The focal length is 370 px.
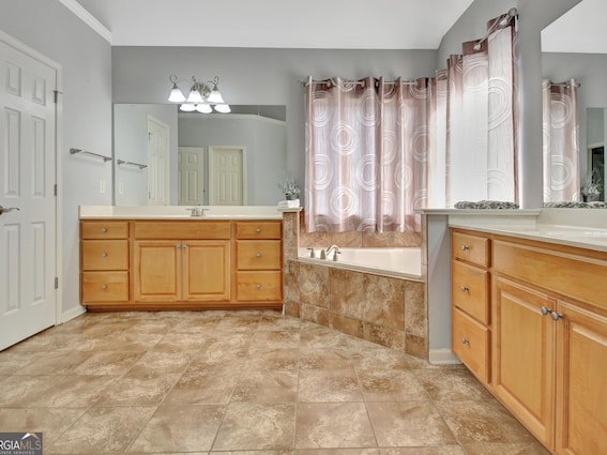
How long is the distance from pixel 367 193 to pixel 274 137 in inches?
42.5

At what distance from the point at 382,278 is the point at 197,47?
2.93 m

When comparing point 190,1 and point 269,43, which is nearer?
point 190,1

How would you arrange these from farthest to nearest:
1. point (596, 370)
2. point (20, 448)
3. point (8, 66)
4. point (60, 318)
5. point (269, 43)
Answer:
point (269, 43) > point (60, 318) > point (8, 66) > point (20, 448) > point (596, 370)

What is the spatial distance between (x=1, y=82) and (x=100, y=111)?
1141 millimetres

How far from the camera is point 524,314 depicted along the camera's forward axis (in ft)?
4.53

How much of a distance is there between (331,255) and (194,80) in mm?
2201

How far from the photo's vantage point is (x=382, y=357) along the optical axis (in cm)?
224

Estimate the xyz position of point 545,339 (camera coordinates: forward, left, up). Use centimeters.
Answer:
(123, -83, -39)

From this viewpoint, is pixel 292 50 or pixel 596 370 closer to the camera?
pixel 596 370

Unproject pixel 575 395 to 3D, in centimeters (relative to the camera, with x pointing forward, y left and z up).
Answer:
(109, -83, -51)

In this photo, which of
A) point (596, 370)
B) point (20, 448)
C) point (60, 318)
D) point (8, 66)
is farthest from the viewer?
point (60, 318)

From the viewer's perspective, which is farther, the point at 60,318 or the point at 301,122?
the point at 301,122

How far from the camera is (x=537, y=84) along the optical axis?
6.89 feet

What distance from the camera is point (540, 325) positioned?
127cm

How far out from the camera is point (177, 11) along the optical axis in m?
3.16

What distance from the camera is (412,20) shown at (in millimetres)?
3218

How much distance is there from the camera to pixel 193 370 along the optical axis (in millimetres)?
2091

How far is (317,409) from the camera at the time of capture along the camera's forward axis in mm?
1664

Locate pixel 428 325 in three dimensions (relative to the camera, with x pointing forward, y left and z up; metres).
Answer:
(2.15, -0.74, -0.58)

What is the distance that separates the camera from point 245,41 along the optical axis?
3574 millimetres

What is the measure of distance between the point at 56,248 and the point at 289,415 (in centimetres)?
237

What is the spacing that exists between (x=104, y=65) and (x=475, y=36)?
131 inches
